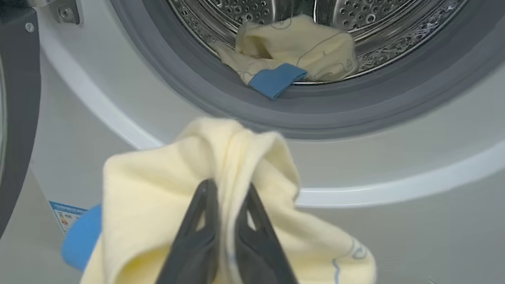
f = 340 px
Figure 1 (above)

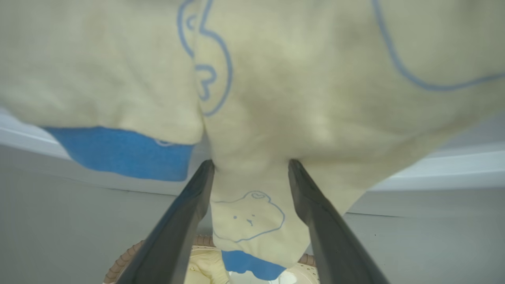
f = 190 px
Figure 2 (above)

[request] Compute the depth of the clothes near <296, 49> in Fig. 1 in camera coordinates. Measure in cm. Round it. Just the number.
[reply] 37
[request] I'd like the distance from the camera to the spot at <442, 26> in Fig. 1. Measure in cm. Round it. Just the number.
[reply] 31
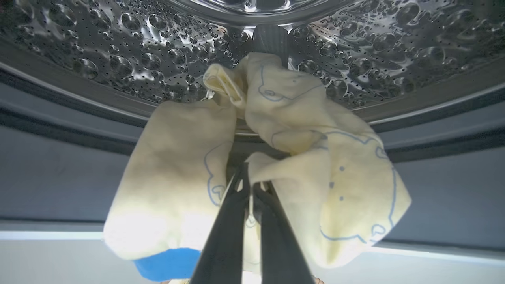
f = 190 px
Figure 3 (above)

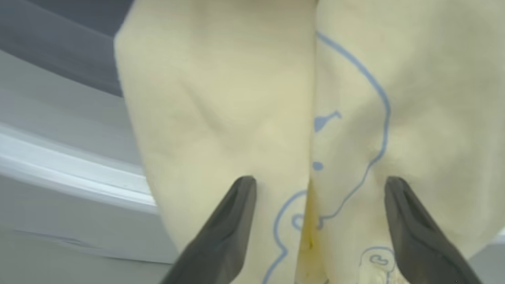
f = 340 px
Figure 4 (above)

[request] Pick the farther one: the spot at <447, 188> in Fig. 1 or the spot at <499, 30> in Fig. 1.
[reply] spot at <447, 188> in Fig. 1
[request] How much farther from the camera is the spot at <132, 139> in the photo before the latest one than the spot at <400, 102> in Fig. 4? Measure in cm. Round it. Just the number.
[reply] 5
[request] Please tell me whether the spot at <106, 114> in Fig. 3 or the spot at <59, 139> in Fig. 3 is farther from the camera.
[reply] spot at <106, 114> in Fig. 3
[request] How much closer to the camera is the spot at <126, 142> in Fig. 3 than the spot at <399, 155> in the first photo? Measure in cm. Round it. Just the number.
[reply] 20
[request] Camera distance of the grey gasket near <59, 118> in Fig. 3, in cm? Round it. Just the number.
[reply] 11
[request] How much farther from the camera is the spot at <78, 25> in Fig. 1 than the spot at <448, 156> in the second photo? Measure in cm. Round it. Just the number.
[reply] 17
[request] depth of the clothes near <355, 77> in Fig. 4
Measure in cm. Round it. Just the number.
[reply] 9
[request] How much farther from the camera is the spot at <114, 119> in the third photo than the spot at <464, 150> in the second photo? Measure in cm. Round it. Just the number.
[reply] 4
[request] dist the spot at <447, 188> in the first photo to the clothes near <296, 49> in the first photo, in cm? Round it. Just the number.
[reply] 20
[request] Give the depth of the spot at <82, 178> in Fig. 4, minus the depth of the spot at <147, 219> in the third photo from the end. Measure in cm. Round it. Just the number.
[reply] -13
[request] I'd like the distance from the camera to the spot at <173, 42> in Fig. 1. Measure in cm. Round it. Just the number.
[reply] 29
